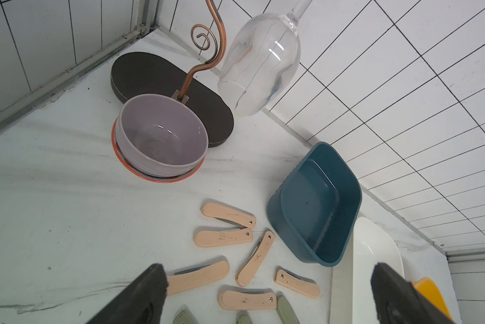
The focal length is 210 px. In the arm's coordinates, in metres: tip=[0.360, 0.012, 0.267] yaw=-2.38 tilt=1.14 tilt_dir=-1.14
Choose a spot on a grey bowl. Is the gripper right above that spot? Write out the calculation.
Grey bowl: at (161, 131)
Going straight down, the gripper lands at: (150, 290)
Error right in the image ≈ -0.041 m, after correcting for the viewing angle (in raw pixels, the point is right of the landing spot)
Error up in the image ≈ 0.189 m
Image right, in the arm's axes = (cos(yaw), sin(yaw)) = (cos(-2.38), sin(-2.38)) = (-0.724, -0.690)
Image up, in the arm's axes = (-sin(yaw), cos(yaw)) = (0.690, -0.724)
Move = error right · image right + error up · image up = -0.041 · (-0.724, -0.690) + 0.189 · (0.690, -0.724) = (0.160, -0.109) m
Target = tip + move = (0.360, 0.012) + (0.160, -0.109) = (0.520, -0.097) m
Length of the move = √(0.160² + (-0.109)²) = 0.194 m
Lined up (within 0.02 m)? 0.194 ≥ 0.02, so no
